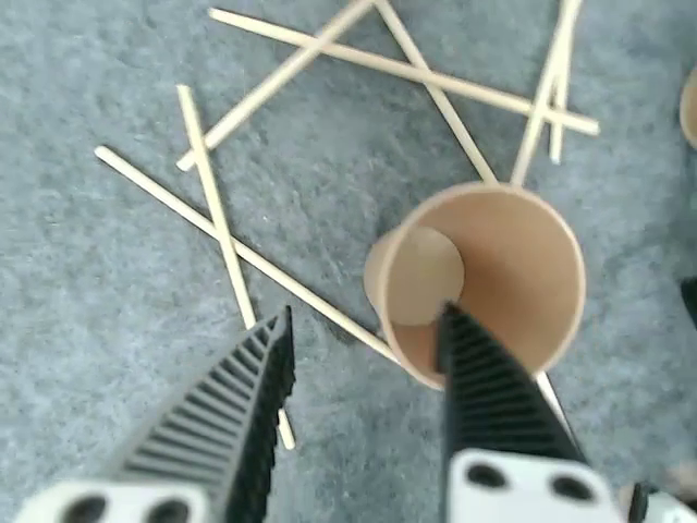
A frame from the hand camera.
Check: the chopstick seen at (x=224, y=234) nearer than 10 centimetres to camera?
No.
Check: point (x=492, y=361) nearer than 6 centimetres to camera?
No.
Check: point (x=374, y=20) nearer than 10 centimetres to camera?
No.
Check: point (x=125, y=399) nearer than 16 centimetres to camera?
No.
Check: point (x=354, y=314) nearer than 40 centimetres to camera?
Yes.
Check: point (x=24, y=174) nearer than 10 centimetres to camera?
No.
